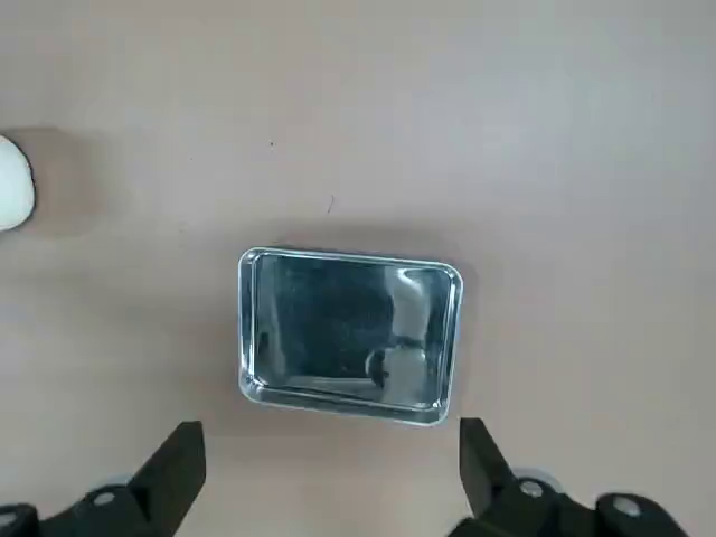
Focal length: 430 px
Camera-to-shallow square shiny steel tray @ column 348, row 332 range? Round it.
About 0.54 m from the camera.
Depth reading at the spot at column 243, row 358? Round it.
Depth: 0.56 m.
Tell me the distance from the viewpoint to the spot at column 17, row 408. Round it.
0.65 m from the camera.
